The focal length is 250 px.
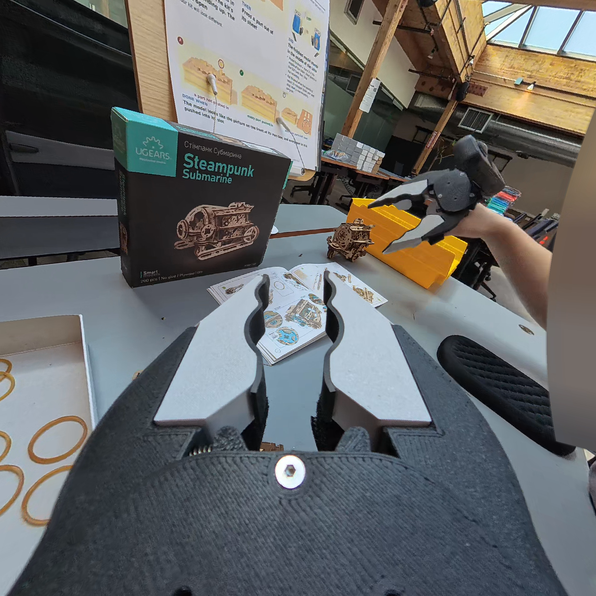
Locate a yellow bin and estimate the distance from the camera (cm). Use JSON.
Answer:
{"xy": [419, 255], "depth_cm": 58.0}

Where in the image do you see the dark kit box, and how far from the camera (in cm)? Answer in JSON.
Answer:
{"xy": [200, 200], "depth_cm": 27.6}

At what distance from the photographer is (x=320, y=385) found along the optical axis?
27.2cm

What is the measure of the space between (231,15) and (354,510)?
494 mm

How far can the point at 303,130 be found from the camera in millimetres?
470

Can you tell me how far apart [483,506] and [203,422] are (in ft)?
0.204

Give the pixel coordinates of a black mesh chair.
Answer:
[499,387]

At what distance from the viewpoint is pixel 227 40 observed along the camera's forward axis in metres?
0.326

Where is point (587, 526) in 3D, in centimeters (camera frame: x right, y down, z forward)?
(28.3, 22.4, 24.5)

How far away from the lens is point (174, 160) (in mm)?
236

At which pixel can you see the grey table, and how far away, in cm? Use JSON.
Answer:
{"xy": [145, 309], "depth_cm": 27.4}

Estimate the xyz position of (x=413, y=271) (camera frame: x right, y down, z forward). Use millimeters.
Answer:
(280, -64, 604)

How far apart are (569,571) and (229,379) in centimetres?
34.5

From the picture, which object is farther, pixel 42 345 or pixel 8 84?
pixel 8 84

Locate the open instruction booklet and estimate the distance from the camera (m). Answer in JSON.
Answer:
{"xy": [296, 309], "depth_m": 0.344}

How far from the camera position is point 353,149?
3.069 metres

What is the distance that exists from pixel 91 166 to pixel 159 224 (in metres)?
1.063

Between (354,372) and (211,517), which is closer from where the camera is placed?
(211,517)

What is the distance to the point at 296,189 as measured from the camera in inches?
157.57

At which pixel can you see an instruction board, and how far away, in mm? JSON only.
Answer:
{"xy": [245, 64], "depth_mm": 352}

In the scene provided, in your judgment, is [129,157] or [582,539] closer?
[129,157]

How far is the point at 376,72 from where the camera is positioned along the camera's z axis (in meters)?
3.892

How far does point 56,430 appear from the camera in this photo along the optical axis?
16.8 cm
